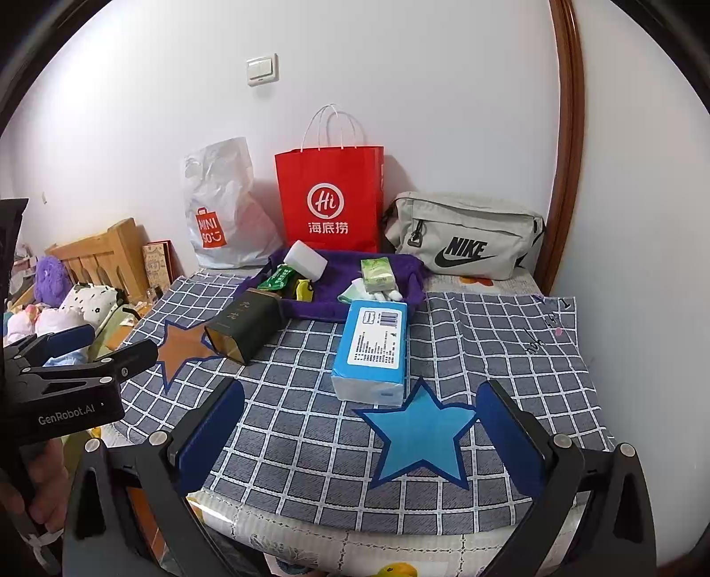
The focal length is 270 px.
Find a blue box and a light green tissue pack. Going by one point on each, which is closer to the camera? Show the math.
Blue box: at (368, 373), depth ≈ 32.1 cm
Light green tissue pack: at (378, 275), depth ≈ 49.1 cm
Comparison: 32.1 < 49.1
Answer: blue box
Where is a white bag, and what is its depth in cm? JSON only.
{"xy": [230, 229], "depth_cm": 55.8}
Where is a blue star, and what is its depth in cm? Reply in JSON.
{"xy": [422, 433], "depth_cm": 30.2}
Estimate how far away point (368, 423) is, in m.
0.32
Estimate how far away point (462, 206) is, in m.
0.55
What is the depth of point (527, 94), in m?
0.45
